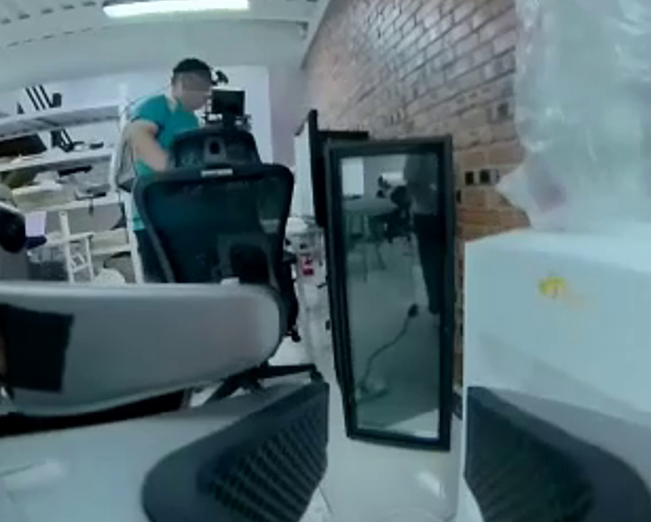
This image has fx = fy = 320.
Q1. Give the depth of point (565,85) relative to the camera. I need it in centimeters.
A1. 20.7cm, roughly.

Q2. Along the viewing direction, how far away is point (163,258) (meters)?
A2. Point (163,258) sits about 1.040m away.

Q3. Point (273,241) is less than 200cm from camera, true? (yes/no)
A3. yes

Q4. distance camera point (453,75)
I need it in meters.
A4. Approximately 0.859m.

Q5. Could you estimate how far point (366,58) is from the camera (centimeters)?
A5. Estimated at 151.7cm.

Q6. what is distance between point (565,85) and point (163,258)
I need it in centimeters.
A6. They're about 112.4cm apart.

